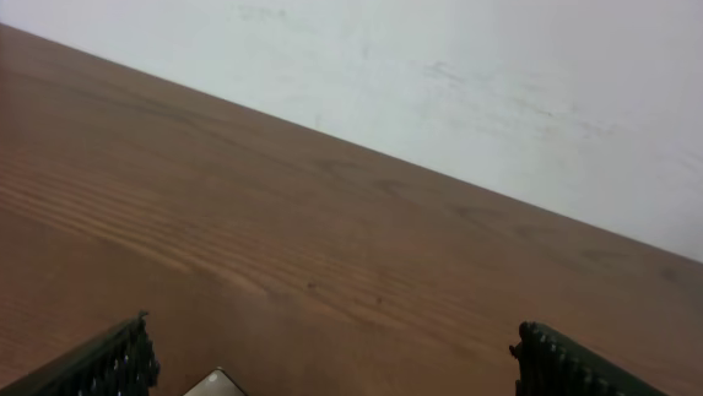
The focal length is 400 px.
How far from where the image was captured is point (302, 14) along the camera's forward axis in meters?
0.541

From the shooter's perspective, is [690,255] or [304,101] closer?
[304,101]

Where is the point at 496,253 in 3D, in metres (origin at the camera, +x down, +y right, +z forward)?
(0.067, 0.176, 0.485)

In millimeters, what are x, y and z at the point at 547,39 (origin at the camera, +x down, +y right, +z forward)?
(-211, 262, 534)

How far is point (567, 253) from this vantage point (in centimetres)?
55.0

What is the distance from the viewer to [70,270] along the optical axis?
0.273m

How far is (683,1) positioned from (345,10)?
0.424m

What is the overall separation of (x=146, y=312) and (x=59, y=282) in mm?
61

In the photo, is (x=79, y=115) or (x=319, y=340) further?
(x=79, y=115)

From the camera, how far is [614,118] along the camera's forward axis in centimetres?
58.0

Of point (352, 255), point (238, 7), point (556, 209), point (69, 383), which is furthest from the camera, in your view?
point (556, 209)

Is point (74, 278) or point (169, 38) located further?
point (169, 38)

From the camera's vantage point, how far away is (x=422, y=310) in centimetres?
35.9

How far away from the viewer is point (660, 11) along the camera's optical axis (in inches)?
19.99

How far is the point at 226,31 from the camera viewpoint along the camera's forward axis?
1.830 ft

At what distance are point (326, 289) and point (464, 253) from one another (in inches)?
7.68

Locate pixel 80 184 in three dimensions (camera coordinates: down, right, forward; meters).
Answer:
(-0.012, -0.241, 0.348)

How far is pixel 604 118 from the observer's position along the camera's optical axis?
58.1 centimetres

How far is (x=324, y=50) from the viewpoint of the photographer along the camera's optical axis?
56.2cm

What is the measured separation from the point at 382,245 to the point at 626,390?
358 mm

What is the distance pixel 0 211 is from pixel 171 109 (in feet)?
0.850

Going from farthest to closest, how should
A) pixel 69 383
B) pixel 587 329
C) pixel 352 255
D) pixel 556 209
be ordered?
1. pixel 556 209
2. pixel 587 329
3. pixel 352 255
4. pixel 69 383

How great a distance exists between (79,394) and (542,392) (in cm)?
9.1
